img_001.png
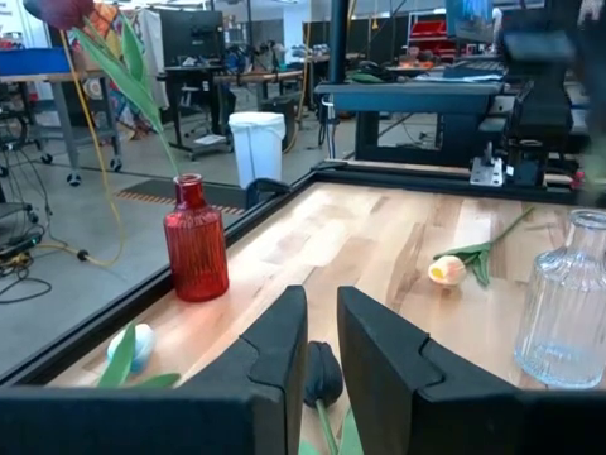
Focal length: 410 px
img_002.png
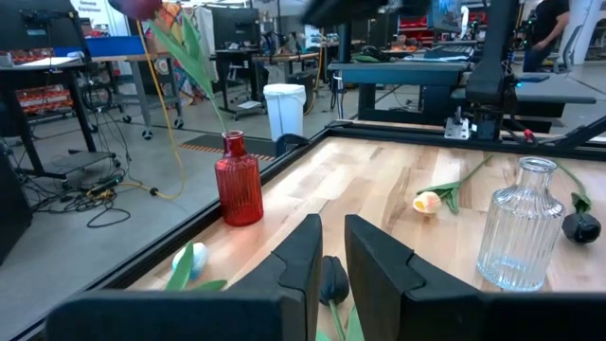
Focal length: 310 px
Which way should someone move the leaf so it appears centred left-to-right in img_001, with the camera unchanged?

Right

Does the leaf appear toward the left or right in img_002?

Left

